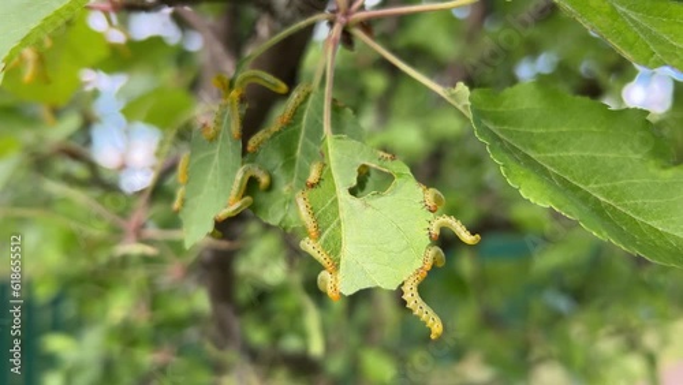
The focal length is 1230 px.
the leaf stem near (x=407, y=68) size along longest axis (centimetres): 3.3
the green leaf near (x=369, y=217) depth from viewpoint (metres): 0.251
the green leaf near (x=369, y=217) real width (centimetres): 2.2
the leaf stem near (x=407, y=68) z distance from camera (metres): 0.277
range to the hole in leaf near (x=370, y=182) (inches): 10.6
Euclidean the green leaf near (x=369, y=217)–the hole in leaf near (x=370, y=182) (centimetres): 1.9
